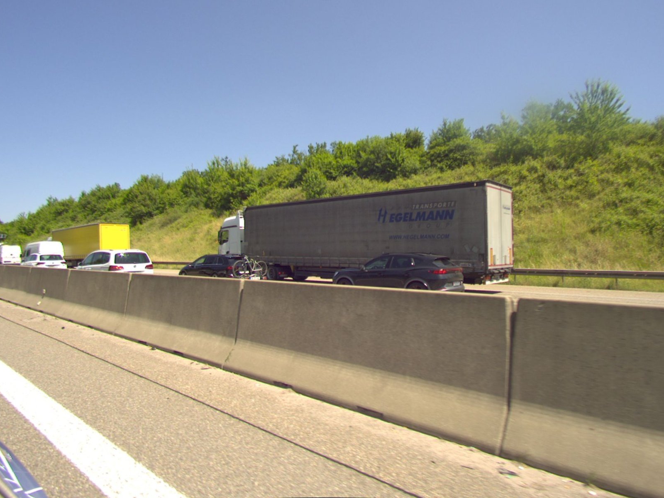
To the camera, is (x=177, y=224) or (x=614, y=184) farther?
(x=177, y=224)

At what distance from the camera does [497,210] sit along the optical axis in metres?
13.7

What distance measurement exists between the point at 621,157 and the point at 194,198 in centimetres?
5539

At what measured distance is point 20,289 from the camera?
503 inches

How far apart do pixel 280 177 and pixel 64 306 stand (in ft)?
156

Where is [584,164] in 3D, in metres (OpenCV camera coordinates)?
(17.45, -5.65, 28.74)

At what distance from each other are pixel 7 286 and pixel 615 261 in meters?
25.6

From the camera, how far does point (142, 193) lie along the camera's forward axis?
72327 mm

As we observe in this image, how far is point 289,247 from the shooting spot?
67.0ft

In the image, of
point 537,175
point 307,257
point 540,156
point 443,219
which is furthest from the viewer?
point 540,156

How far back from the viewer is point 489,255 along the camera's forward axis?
546 inches

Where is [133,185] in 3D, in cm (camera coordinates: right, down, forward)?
(-3821, -1189, 7950)

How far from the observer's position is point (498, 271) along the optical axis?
13.7m

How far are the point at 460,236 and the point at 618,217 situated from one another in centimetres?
1437

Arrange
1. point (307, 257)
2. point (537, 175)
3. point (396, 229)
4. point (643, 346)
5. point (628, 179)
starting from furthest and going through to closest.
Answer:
1. point (537, 175)
2. point (628, 179)
3. point (307, 257)
4. point (396, 229)
5. point (643, 346)

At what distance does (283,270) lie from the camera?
67.7ft

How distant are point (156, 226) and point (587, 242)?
5984 centimetres

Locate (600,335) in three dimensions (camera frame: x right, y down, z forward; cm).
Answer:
(183, 57, 284)

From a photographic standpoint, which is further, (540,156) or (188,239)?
(188,239)

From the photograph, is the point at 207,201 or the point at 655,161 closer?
the point at 655,161

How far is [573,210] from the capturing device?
25797mm

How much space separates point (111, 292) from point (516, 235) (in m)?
12.6

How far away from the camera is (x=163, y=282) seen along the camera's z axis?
272 inches
